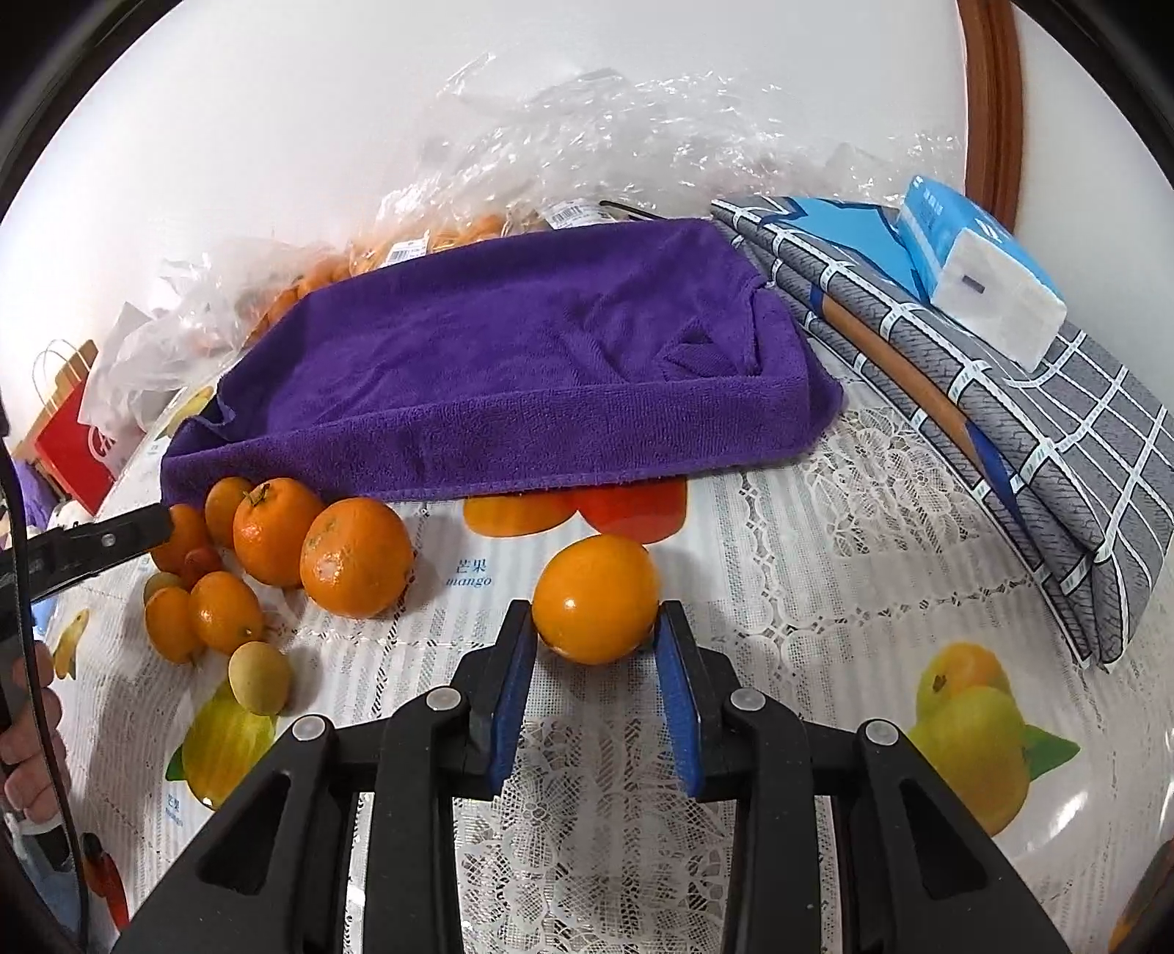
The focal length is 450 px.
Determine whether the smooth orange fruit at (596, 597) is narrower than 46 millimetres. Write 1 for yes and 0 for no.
1
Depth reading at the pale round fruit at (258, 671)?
around 110 millimetres
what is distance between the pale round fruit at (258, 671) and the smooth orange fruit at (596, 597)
around 116 millimetres
